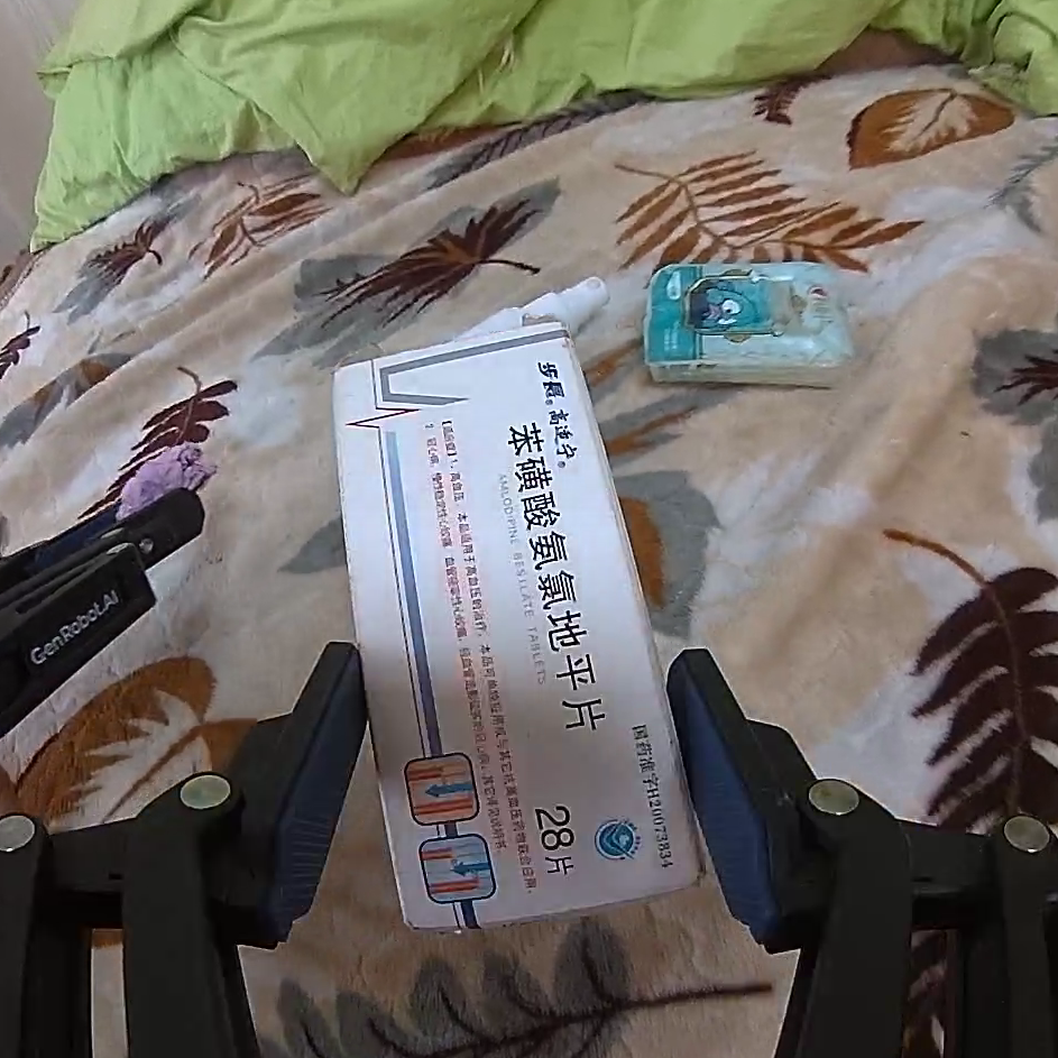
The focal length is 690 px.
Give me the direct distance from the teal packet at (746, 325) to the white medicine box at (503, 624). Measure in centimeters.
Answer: 17.7
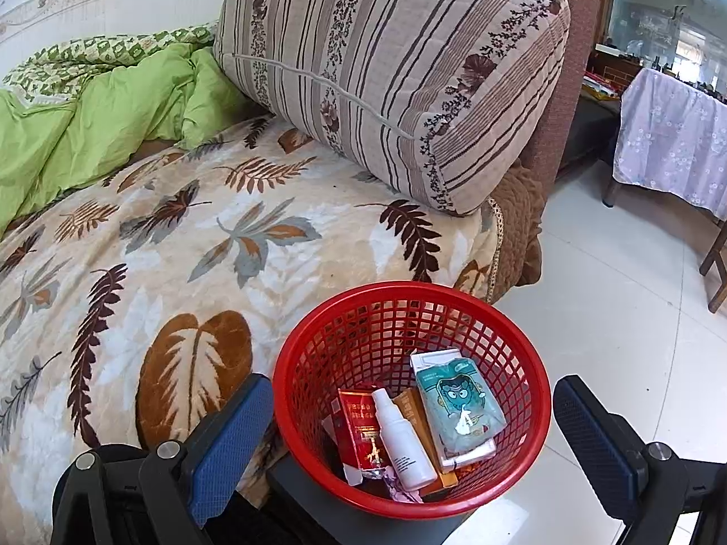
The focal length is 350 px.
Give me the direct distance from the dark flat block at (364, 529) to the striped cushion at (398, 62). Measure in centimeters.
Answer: 51.9
